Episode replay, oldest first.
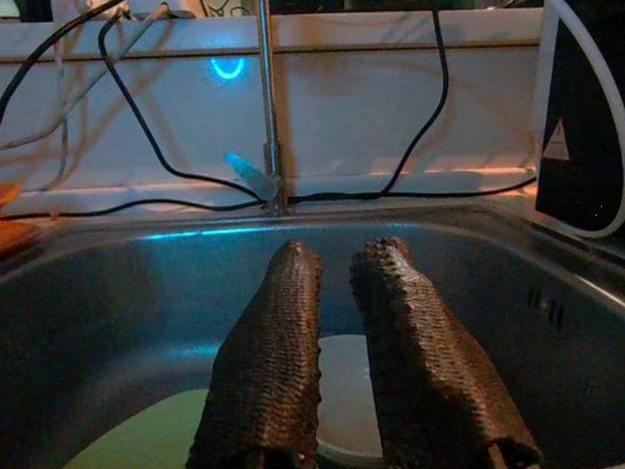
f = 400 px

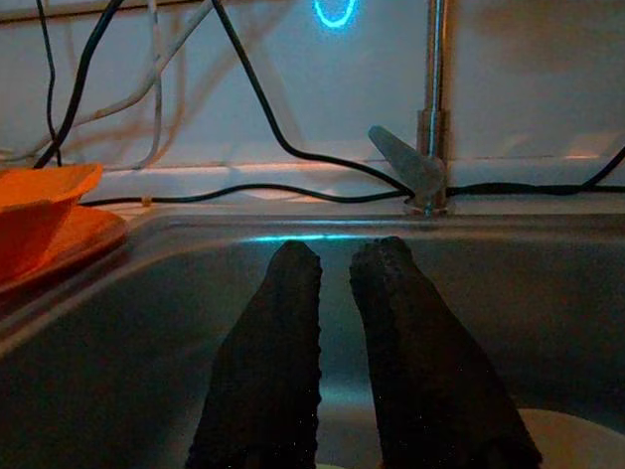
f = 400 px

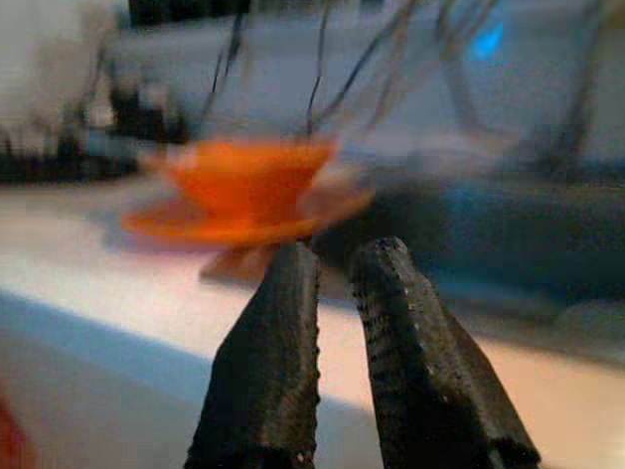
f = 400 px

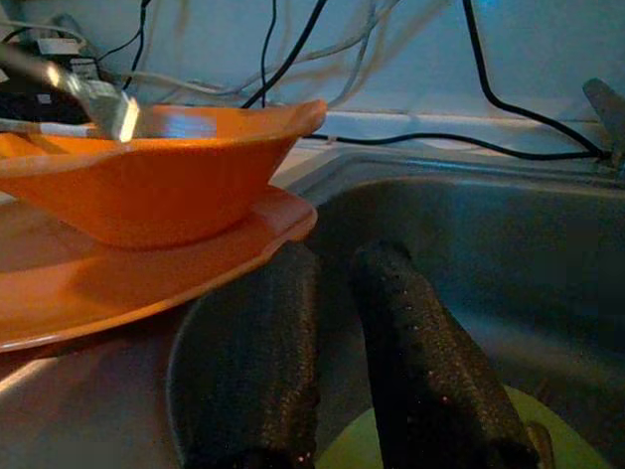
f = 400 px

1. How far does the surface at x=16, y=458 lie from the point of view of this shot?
~11.0 cm
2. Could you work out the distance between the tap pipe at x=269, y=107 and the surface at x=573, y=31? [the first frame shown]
~29.6 cm
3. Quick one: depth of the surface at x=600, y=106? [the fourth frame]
~32.5 cm
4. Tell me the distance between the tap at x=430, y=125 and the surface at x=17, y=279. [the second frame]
~31.5 cm
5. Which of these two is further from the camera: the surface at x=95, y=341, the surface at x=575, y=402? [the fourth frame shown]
the surface at x=575, y=402
